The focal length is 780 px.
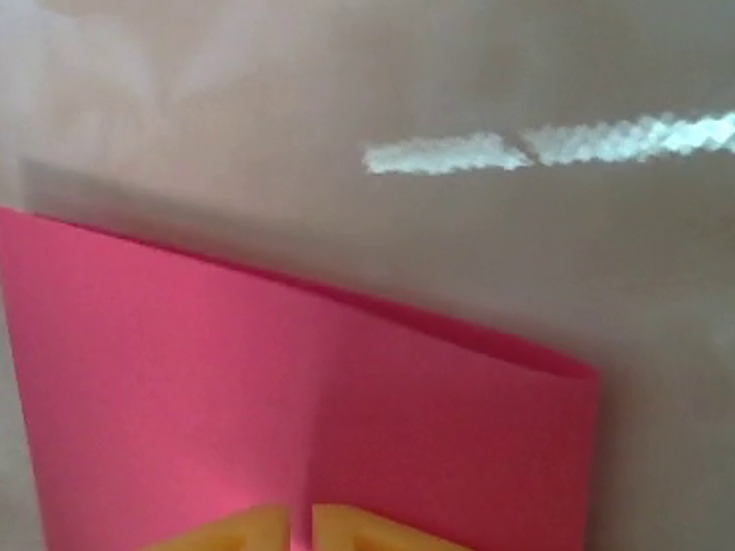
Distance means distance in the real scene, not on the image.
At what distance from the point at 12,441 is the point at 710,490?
0.12 metres

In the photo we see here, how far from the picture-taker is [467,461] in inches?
3.22

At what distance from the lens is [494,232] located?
7.6 centimetres

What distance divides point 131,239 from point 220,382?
0.076 feet

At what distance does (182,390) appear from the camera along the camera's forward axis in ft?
0.34

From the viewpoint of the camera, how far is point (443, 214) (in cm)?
7.8

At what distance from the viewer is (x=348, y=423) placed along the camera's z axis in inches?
3.52

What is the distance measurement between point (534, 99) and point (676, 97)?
0.01 meters

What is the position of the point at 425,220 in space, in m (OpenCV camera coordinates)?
(0.006, -0.006, 0.079)

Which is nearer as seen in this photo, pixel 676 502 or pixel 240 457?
pixel 676 502

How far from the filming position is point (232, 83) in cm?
8.9

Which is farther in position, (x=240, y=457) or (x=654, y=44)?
(x=240, y=457)

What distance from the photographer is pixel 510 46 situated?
0.229 ft

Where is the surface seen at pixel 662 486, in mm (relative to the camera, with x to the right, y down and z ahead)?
(27, 19, 73)

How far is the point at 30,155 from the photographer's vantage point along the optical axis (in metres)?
0.12

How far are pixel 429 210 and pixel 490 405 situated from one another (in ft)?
0.07

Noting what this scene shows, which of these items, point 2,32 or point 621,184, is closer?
point 621,184

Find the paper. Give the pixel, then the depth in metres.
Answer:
(259, 397), 0.097 metres
